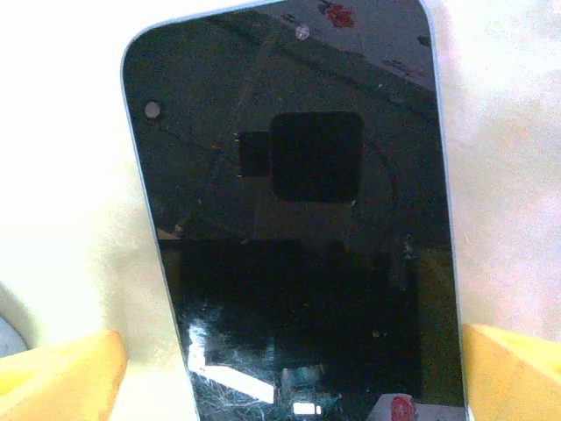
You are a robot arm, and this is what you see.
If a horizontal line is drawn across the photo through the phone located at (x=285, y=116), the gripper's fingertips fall below it.
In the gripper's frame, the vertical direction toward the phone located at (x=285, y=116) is up.
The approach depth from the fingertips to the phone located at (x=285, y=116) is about 2.0 centimeters.
